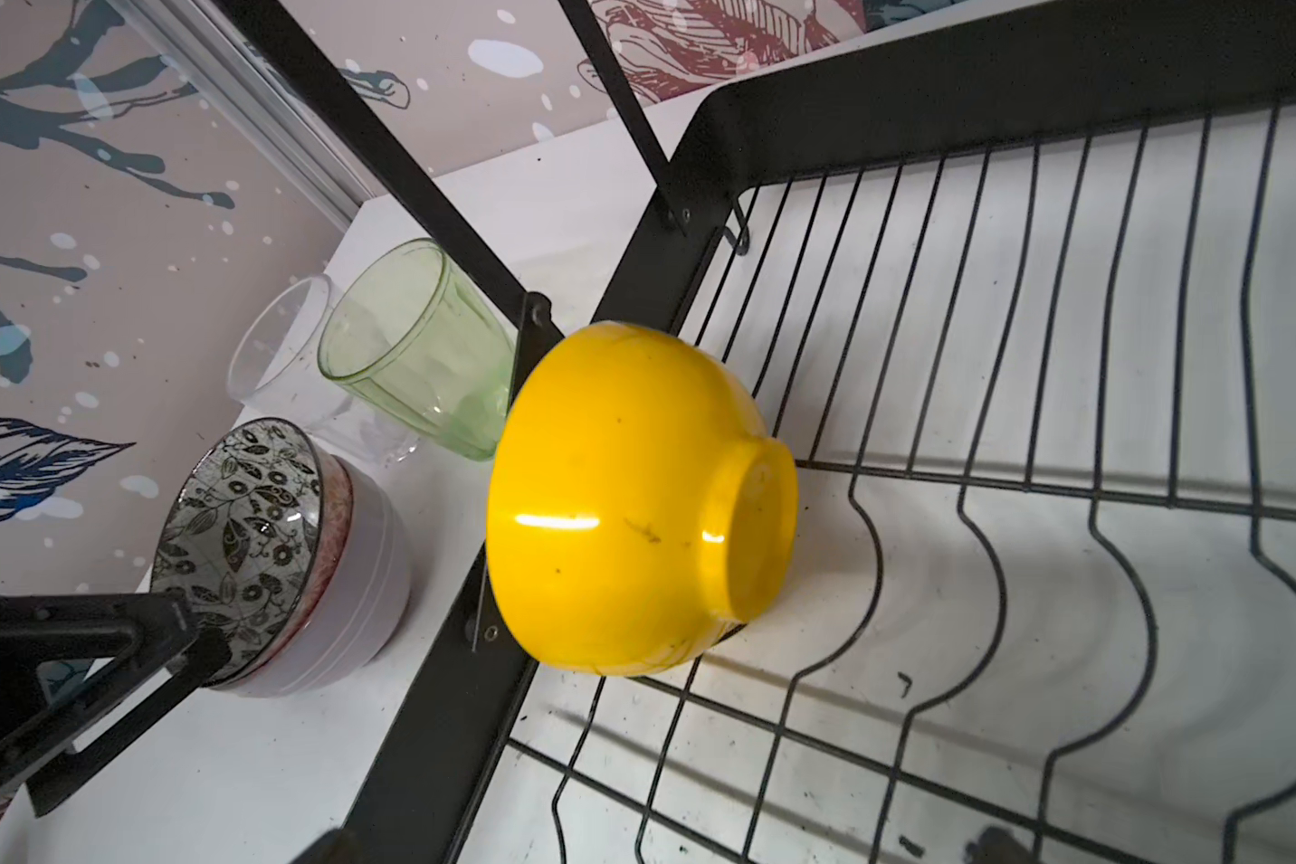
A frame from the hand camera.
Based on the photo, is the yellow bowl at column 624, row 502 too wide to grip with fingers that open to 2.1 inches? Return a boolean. True
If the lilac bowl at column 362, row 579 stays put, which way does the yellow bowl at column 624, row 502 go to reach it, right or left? Left.
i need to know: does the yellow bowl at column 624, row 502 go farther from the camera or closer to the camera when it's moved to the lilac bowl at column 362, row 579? Farther.
